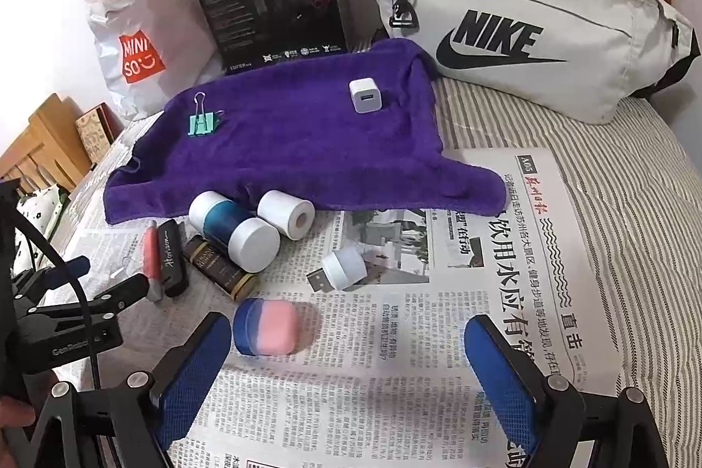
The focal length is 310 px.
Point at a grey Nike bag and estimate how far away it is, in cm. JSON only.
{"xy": [533, 25], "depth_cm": 21.2}
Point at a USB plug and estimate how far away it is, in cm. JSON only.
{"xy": [339, 268], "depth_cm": 18.1}
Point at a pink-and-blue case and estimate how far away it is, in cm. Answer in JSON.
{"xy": [267, 326], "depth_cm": 16.7}
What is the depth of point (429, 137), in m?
0.212
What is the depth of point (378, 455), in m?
0.128
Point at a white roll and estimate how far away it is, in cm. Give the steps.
Position in the image: (287, 213)
Endpoints: (264, 195), (310, 228)
Size in pixels = sqrt((310 - 264)^2 + (228 - 195)^2) = 57 px
Physical size ≈ 4.1 cm
Distance = focal length * physical size / size in pixels = 310 * 4.1 / 57 = 22.3 cm
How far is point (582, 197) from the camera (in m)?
0.199
